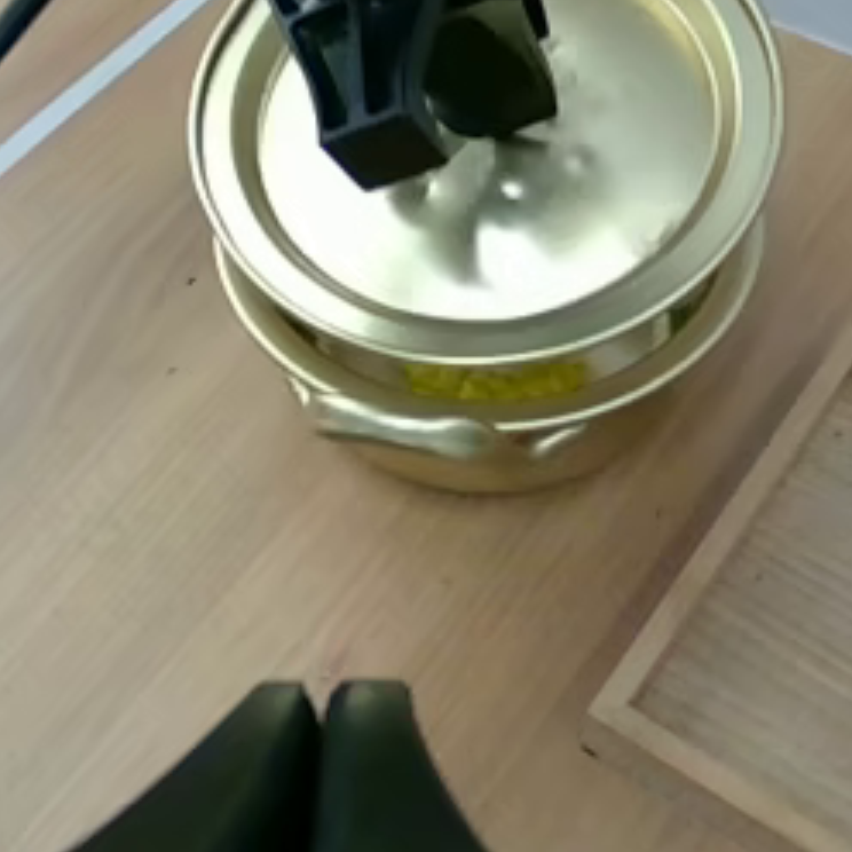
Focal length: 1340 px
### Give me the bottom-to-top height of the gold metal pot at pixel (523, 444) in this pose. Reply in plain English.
It stands 85 mm high.

